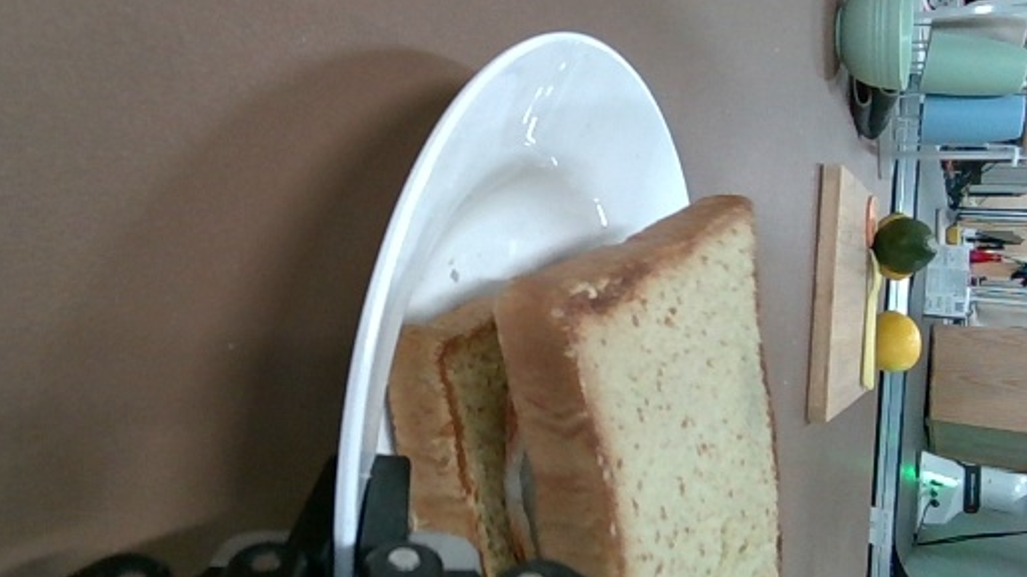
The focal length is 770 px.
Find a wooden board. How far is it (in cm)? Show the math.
Position in the image: (842, 269)
Endpoints: (837, 415), (842, 168)
Apparent size = sqrt((842 - 837)^2 + (415 - 168)^2) = 247 px
Actual size: about 23.5 cm
Depth = focal length * actual size / apparent size = 770 * 23.5 / 247 = 73.3 cm
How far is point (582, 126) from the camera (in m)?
0.225
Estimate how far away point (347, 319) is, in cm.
18.3
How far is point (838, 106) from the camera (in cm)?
77.4
